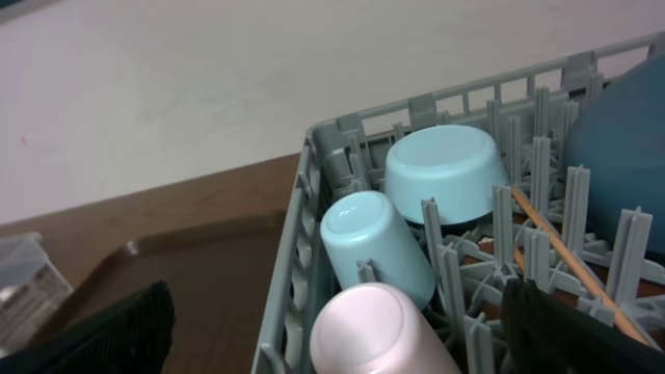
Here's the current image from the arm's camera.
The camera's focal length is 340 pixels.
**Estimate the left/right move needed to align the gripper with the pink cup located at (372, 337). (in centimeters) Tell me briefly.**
My estimate is 2.0 cm right.

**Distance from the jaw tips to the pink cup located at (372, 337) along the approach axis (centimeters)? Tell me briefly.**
That'd be 4.0 cm.

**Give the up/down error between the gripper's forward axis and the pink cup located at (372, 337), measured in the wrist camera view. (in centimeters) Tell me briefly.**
That's 5.6 cm down, gripper frame.

